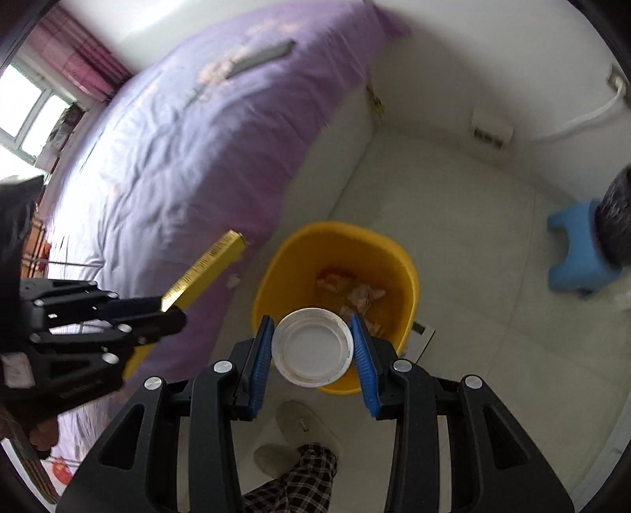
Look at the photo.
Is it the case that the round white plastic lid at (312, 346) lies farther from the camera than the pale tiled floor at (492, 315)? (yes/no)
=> No
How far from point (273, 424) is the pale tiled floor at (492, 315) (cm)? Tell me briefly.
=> Roughly 74.3 centimeters in a straight line.
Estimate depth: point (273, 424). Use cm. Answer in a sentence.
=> The camera is 63.4 centimeters from point (273, 424).
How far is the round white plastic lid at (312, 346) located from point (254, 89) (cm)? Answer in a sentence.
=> The distance is about 39.1 centimeters.
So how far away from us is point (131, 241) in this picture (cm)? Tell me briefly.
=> 31.3 centimeters from the camera.
